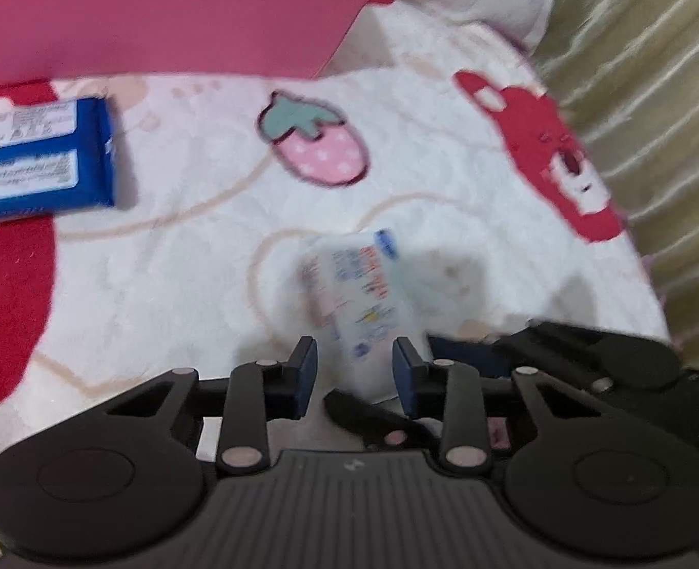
Question: From where this photo was taken, how far away is point 261,96, in centimeters? Just the number.
Answer: 21.9

Question: Measure point 481,4 to the open pink box seen at 142,7, straight line. Measure in centimeters. Just the number. If it isn't there, say 'none'.
Answer: 40.1

